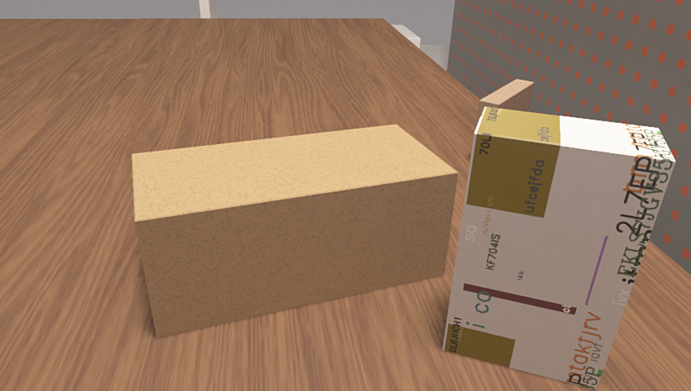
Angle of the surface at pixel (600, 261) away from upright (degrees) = 0
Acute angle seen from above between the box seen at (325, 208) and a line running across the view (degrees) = 21
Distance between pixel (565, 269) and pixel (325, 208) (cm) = 14.9
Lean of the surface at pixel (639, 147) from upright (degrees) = 90
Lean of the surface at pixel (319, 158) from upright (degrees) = 90
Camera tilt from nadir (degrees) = 62
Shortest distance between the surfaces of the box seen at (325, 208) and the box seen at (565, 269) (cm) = 3.6
